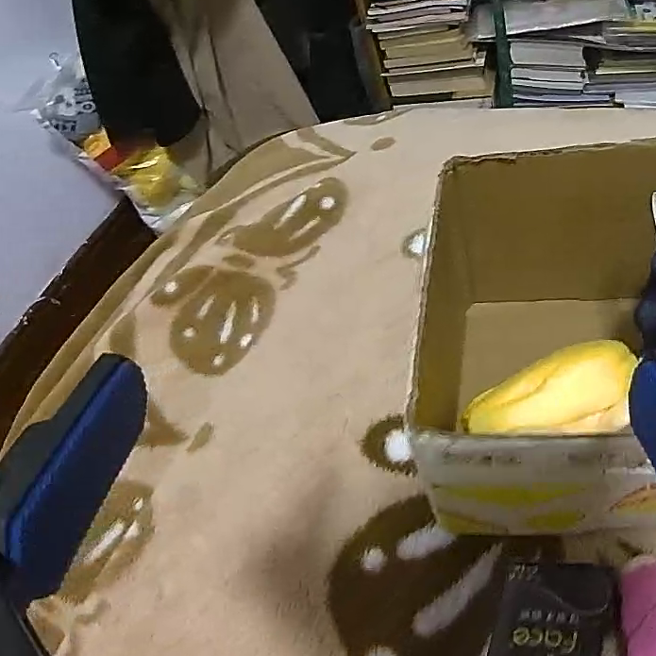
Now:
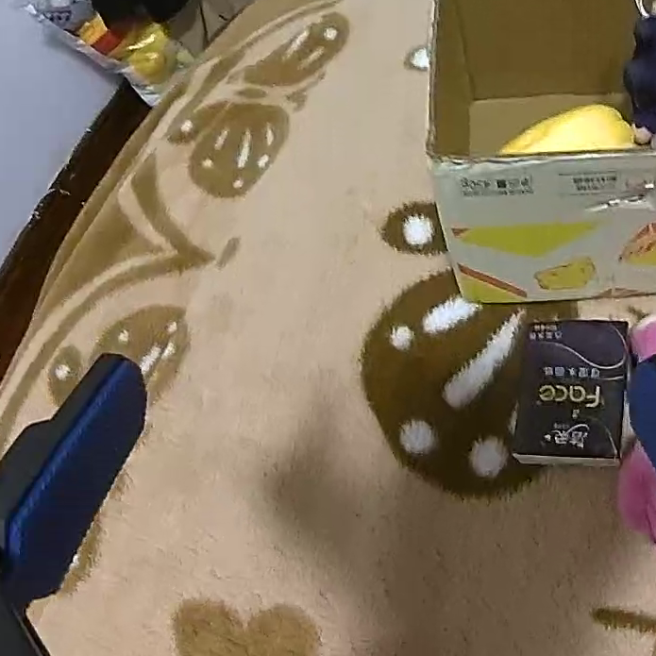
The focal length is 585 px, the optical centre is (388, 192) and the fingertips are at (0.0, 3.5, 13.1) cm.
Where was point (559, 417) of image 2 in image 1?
out of view
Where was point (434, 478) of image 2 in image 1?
out of view
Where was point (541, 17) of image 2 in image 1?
[549, 224]
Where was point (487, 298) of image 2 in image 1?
[466, 530]
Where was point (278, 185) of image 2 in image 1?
[259, 371]
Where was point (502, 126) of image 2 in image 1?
[497, 364]
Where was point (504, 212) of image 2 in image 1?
[488, 478]
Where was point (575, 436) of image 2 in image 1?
out of view
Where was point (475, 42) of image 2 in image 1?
[477, 242]
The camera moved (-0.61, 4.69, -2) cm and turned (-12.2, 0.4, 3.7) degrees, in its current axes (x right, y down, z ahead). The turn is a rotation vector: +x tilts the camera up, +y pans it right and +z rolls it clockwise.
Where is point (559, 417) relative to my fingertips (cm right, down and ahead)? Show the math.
In image 1: out of view, so can't triangulate
Estimated depth ≈ 22.8 cm
Right of the camera ≈ 7.3 cm
Down from the camera ≈ 9.5 cm
From the fingertips = (right, down, depth) - fingertips = (7.3, 9.5, 22.8) - (0.0, 3.5, 13.1) = (7.3, 6.0, 9.7) cm
Between the fingers? no
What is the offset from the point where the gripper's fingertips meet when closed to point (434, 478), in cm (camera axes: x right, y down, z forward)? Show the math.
In image 1: out of view, so can't triangulate
Estimated depth ≈ 24.0 cm
Right of the camera ≈ 2.1 cm
Down from the camera ≈ 12.8 cm
From the fingertips = (right, down, depth) - fingertips = (2.1, 12.8, 24.0) - (0.0, 3.5, 13.1) = (2.1, 9.3, 10.9) cm
Between the fingers? no
